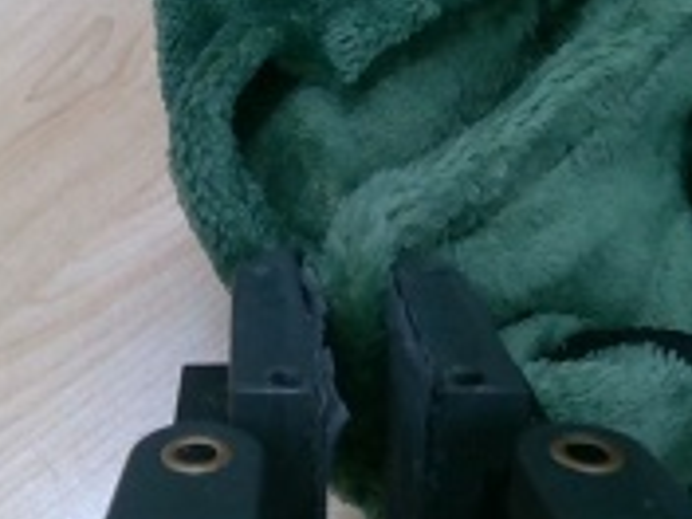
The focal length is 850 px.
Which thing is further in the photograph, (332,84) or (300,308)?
(332,84)

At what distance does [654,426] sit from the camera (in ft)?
0.346

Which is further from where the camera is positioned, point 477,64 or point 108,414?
point 108,414

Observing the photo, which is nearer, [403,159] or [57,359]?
[403,159]

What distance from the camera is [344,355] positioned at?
100mm

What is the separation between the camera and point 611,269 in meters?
0.125

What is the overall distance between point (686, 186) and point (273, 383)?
9.3 centimetres

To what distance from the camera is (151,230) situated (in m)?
0.233

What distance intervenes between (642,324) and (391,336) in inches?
2.10

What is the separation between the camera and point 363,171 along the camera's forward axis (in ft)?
0.375

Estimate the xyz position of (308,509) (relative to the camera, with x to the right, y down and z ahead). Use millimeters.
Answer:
(-4, 23, 79)

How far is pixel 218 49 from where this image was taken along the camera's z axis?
0.109 m

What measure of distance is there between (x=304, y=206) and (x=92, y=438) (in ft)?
0.407

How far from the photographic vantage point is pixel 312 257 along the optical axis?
111 mm

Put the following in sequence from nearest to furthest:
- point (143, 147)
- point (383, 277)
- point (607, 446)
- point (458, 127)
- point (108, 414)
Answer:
point (607, 446) → point (383, 277) → point (458, 127) → point (108, 414) → point (143, 147)

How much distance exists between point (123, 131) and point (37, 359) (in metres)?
0.071

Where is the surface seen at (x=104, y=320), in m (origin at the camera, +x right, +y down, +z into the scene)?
(-0.065, 0.016, 0.222)

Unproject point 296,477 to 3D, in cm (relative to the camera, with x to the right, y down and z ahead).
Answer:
(-0.5, 2.0, 7.9)

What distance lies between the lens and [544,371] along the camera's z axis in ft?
0.351

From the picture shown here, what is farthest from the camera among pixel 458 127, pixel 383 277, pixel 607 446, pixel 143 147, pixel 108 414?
pixel 143 147

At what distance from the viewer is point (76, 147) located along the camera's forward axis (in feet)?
0.791

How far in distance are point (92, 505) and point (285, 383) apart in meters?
0.145

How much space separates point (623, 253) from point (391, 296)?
0.046 m
